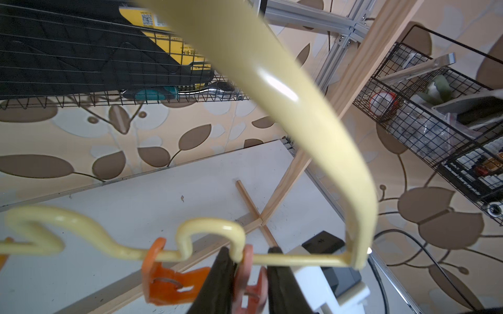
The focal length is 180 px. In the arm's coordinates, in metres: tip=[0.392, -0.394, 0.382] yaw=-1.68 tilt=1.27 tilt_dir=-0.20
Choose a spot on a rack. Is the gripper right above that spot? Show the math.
Rack: pixel (451, 152)
Going straight down, the gripper lands at: (251, 255)
Offset right in the image: about 0.345 m
Offset up in the image: about 0.176 m
Image right, in the arm's axes = (cos(yaw), sin(yaw)) = (cos(-1.68), sin(-1.68)) = (-0.109, -0.994)
Image up, in the arm's axes = (-sin(yaw), cos(yaw)) = (0.994, -0.109)
Move = offset right * image right + offset up * image up = 0.345 * (-0.109, -0.994) + 0.176 * (0.994, -0.109) = (0.137, -0.362) m
Target = tip + move = (0.392, -0.394) + (0.137, -0.362) = (0.529, -0.756) m
Distance to move = sqrt(0.137^2 + (-0.362)^2) = 0.387 m
Lined up (within 0.02 m)? 0.387 >= 0.02, so no
